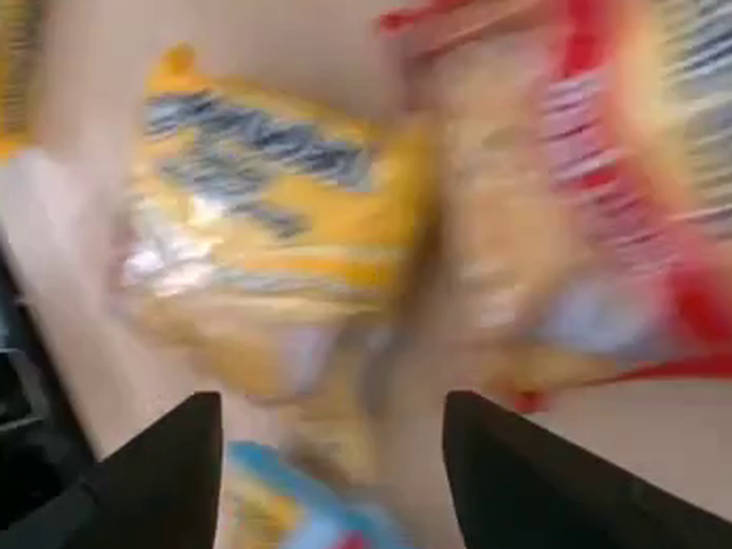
Compute the depth of point (x=178, y=535) in camera coordinates.
(A) 15 cm (B) 7 cm
(B) 7 cm
Which has more distance from the camera: point (x=728, y=322) or point (x=39, y=288)?
(A) point (x=39, y=288) (B) point (x=728, y=322)
(A) point (x=39, y=288)
Report the depth value at point (x=663, y=376).
(A) 79 cm (B) 40 cm (C) 10 cm (D) 20 cm
(D) 20 cm
distance from camera to point (x=302, y=376)?
(A) 67 cm (B) 22 cm (C) 32 cm (D) 46 cm
(B) 22 cm
How far does point (x=39, y=288) sit from point (x=568, y=279)?
(A) 29 cm (B) 14 cm (C) 60 cm
(A) 29 cm
